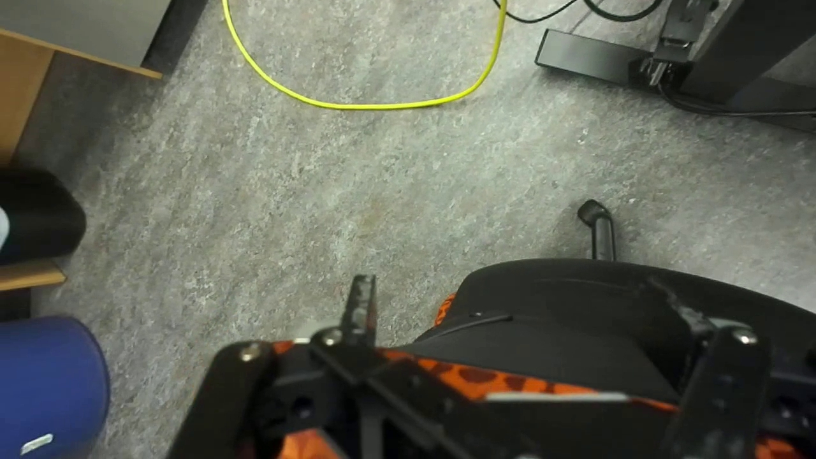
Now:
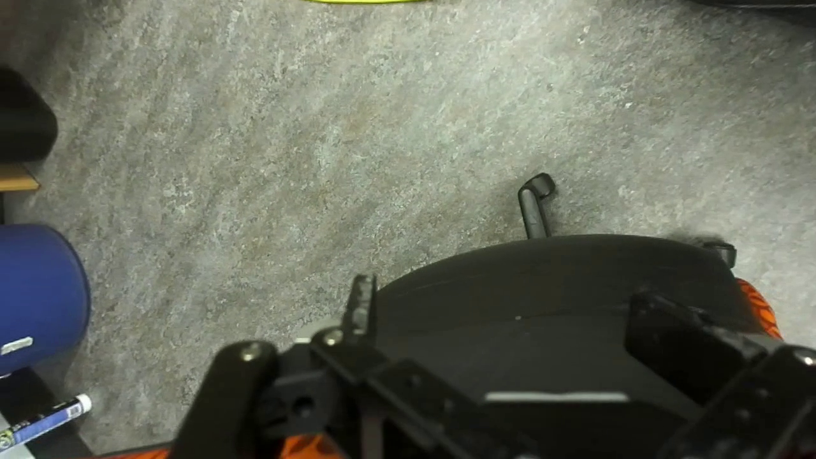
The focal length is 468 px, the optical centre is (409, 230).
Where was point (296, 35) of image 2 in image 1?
[311, 138]
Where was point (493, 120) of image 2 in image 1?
[501, 215]
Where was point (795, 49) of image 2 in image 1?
[788, 148]
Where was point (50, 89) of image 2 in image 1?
[80, 188]
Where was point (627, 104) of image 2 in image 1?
[631, 200]
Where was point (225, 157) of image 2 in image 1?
[244, 250]
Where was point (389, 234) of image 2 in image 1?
[406, 325]
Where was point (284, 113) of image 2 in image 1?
[301, 209]
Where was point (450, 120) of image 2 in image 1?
[460, 215]
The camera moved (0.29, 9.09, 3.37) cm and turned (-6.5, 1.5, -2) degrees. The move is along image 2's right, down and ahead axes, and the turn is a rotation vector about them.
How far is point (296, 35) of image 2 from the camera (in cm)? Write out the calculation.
Match in image 1: (311, 138)
Lens distortion: small
Corrected for the turn = (311, 138) rotated by (6.5, -1.5, 2) degrees = (299, 77)
Parallax in y = 77 - 35 = 42 px
Pixels from centre = 77 - 230 = -153 px
Depth = (focal length * move down - pixels from centre * move ahead) / parallax = (468 * 9.09 - (-153) * 3.37) / 42 = (4254.12 - (-515.61)) / 42 = 4769.73 / 42 = 113.6 cm
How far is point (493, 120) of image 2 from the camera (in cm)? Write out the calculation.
Match in image 1: (501, 215)
Lens distortion: small
Corrected for the turn = (501, 215) rotated by (6.5, -1.5, 2) degrees = (491, 165)
Parallax in y = 165 - 120 = 45 px
Pixels from centre = 165 - 230 = -65 px
Depth = (focal length * move down - pixels from centre * move ahead) / parallax = (468 * 9.09 - (-65) * 3.37) / 45 = (4254.12 - (-219.05)) / 45 = 4473.17 / 45 = 99.4 cm
